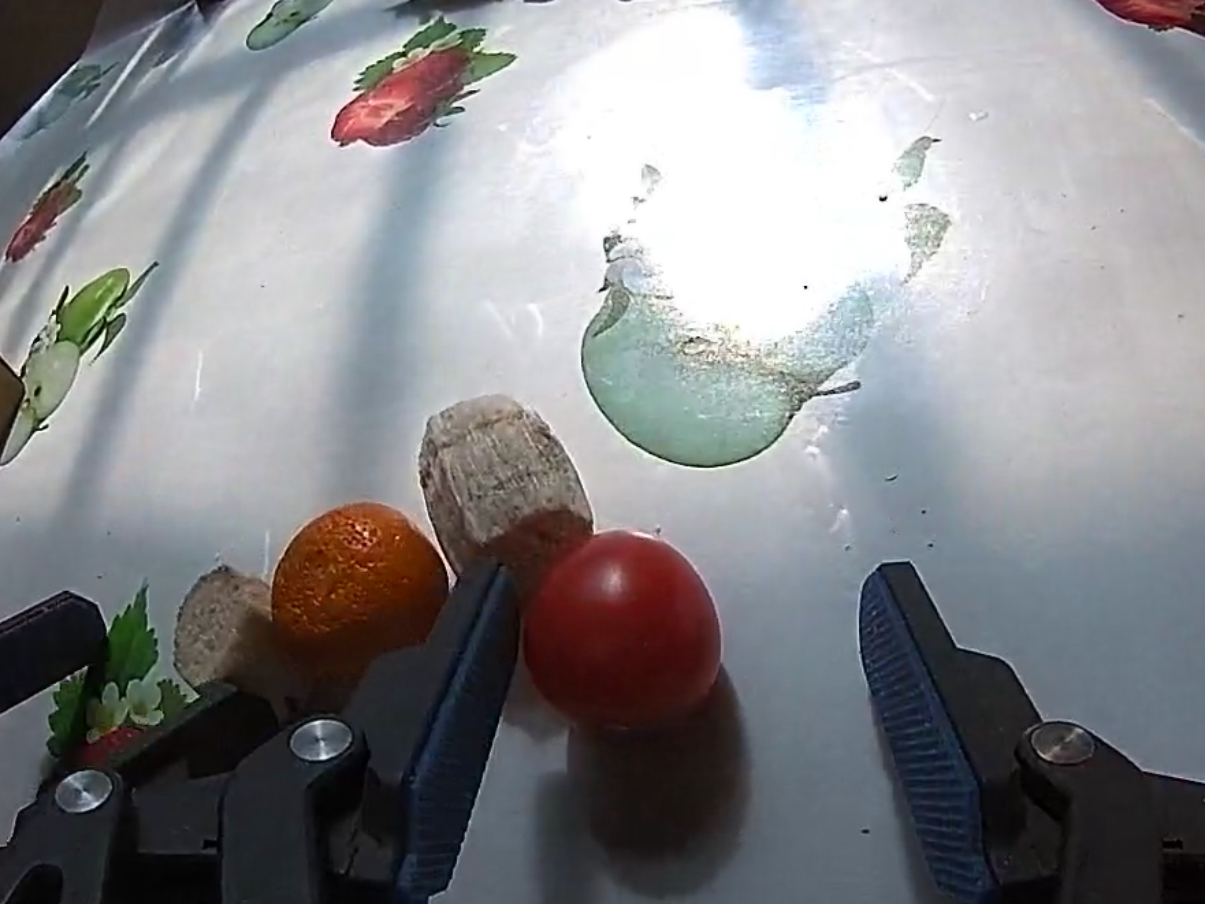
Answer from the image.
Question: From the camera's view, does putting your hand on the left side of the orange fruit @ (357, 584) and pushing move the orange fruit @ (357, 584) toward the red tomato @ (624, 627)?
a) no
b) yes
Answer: b) yes

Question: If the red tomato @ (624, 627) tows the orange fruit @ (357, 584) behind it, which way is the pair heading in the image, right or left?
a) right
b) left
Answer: a) right

